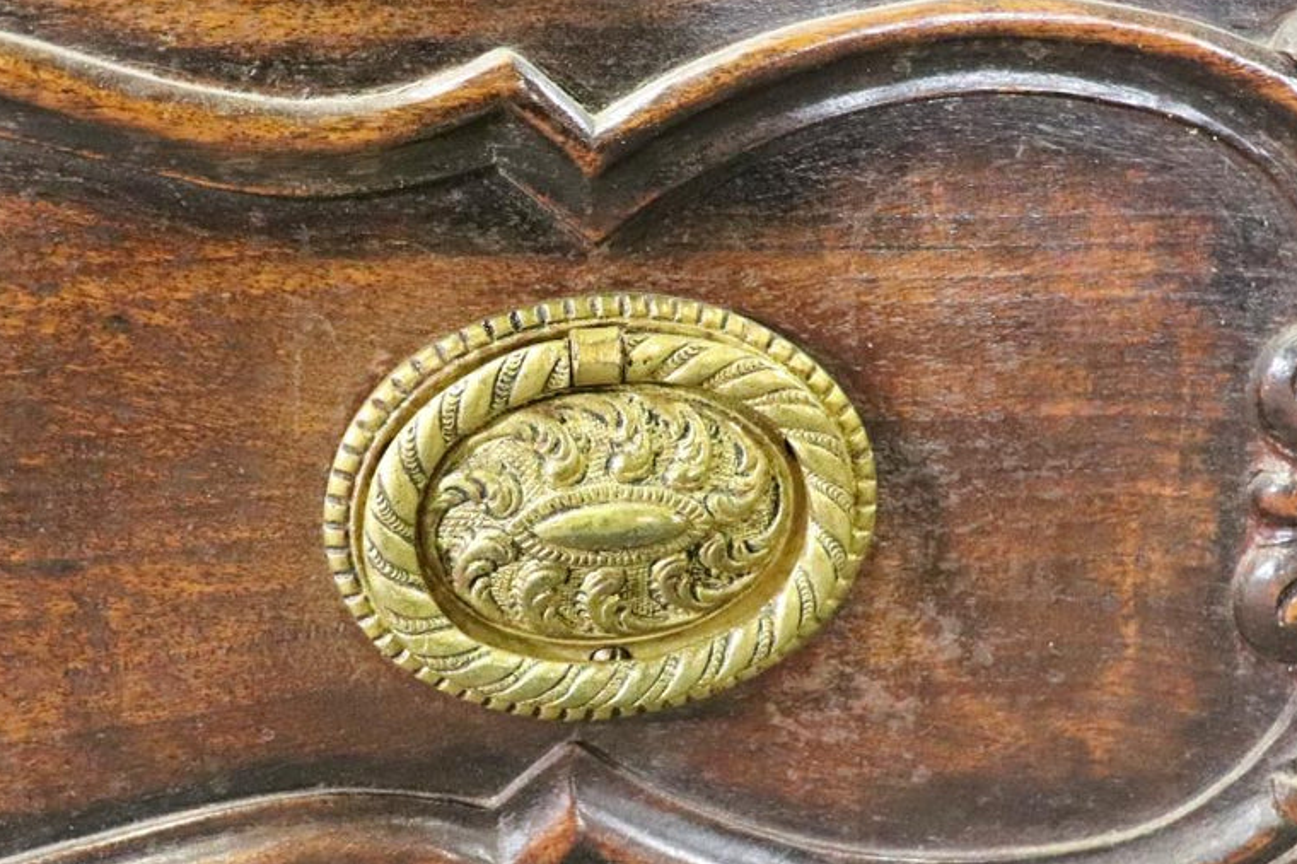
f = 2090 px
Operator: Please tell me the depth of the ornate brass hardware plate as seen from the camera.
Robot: Approximately 33.8 cm
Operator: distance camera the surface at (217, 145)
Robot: Approximately 32.4 cm
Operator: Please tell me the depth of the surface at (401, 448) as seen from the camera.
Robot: Approximately 33.9 cm
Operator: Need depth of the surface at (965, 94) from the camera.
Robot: Approximately 33.5 cm
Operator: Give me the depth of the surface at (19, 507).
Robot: Approximately 34.1 cm
